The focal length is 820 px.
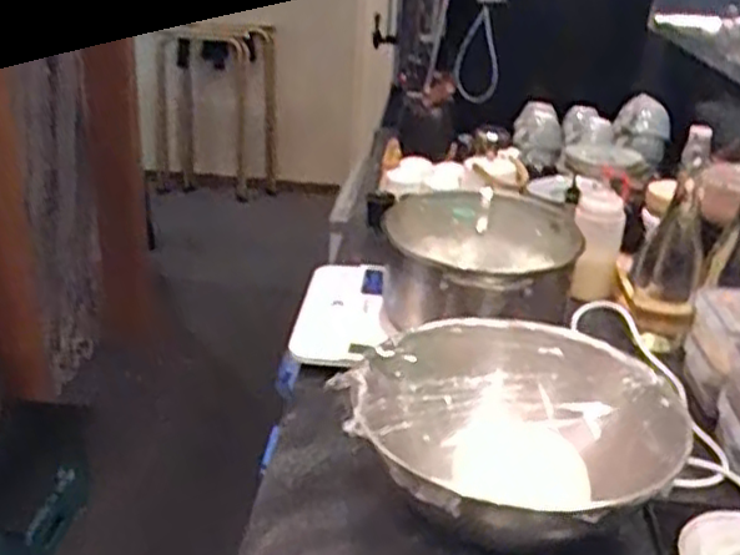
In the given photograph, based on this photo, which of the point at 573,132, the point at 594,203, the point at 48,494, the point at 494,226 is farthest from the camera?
the point at 48,494

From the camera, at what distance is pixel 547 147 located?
169.1 centimetres

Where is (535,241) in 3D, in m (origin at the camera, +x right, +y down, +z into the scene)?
(0.240, -0.052, 1.179)

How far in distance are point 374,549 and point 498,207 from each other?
0.510 metres

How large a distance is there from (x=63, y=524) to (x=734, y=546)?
65.79 inches

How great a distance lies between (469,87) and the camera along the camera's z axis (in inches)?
72.44

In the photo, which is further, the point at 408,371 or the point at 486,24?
the point at 486,24

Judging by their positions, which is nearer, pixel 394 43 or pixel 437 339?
pixel 437 339

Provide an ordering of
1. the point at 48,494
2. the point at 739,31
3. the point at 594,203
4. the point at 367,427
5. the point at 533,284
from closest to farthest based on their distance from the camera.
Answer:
the point at 367,427 → the point at 533,284 → the point at 594,203 → the point at 48,494 → the point at 739,31

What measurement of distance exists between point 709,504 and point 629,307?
38.5 cm

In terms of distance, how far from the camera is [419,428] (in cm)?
86.8

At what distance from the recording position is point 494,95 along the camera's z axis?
1842 mm

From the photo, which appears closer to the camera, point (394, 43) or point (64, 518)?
point (64, 518)

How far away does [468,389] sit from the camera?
34.13 inches

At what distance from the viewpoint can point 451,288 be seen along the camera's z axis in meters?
1.025

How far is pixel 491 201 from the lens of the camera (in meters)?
1.062

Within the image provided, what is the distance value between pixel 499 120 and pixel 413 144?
0.257 m

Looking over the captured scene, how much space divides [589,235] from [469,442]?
46.8 cm

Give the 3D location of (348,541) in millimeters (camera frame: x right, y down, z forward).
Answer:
(-20, 253, 779)

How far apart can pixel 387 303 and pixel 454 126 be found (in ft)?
2.421

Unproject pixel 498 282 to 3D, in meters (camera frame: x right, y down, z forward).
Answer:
(0.156, 0.006, 0.993)

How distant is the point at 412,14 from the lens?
7.466 feet

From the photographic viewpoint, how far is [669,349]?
3.760ft
